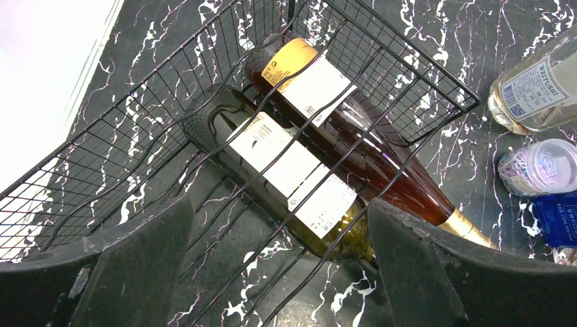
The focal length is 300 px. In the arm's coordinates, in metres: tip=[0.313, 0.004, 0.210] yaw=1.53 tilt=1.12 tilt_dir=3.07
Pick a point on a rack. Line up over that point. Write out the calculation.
Rack: pixel (101, 157)
Going straight down, the gripper lands at: (271, 219)
Error right in the picture ≈ -0.198 m
Error up in the picture ≈ 0.073 m
Picture right, in the arm's axes = (cos(yaw), sin(yaw)) = (cos(1.53), sin(1.53)) = (0.041, 0.999)
Picture up, in the arm's axes = (-sin(yaw), cos(yaw)) = (-0.999, 0.041)
Move = error right · picture right + error up · picture up = -0.198 · (0.041, 0.999) + 0.073 · (-0.999, 0.041) = (-0.081, -0.195) m
New position = tip + move = (0.313, 0.004) + (-0.081, -0.195) = (0.232, -0.191) m
Distance to move = √((-0.081)² + (-0.195)²) = 0.211 m
Already lined up (within 0.02 m)? 0.211 ≥ 0.02, so no
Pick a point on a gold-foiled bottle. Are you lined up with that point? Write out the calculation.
Gold-foiled bottle: pixel (382, 163)
Going straight down, the gripper lands at: (271, 219)
Error right in the picture ≈ 0.108 m
Error up in the picture ≈ 0.054 m
Picture right, in the arm's axes = (cos(yaw), sin(yaw)) = (cos(1.53), sin(1.53)) = (0.041, 0.999)
Picture up, in the arm's axes = (-sin(yaw), cos(yaw)) = (-0.999, 0.041)
Move = error right · picture right + error up · picture up = 0.108 · (0.041, 0.999) + 0.054 · (-0.999, 0.041) = (-0.050, 0.110) m
New position = tip + move = (0.313, 0.004) + (-0.050, 0.110) = (0.263, 0.114) m
Distance to move = √((-0.050)² + 0.110²) = 0.121 m
Lined up (within 0.02 m)? 0.121 ≥ 0.02, so no
